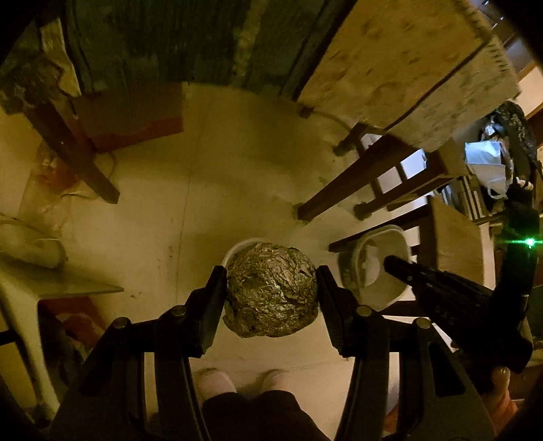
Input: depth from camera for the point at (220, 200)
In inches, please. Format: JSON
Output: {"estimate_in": 24.6}
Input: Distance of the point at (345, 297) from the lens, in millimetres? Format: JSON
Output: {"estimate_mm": 88}
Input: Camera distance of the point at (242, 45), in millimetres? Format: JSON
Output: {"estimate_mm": 129}
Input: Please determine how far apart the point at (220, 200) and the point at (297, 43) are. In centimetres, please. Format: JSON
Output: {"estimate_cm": 53.6}
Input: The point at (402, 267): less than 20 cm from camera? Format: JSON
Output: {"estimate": true}
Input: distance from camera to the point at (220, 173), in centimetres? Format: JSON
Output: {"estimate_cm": 64.9}
